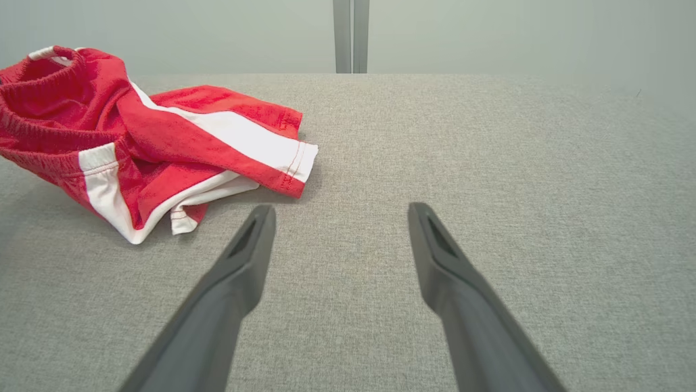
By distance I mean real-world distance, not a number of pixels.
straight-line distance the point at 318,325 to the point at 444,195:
15 centimeters
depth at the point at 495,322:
7 centimeters
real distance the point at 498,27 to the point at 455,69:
12 centimeters
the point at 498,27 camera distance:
70 centimeters
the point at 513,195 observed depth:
29 centimeters
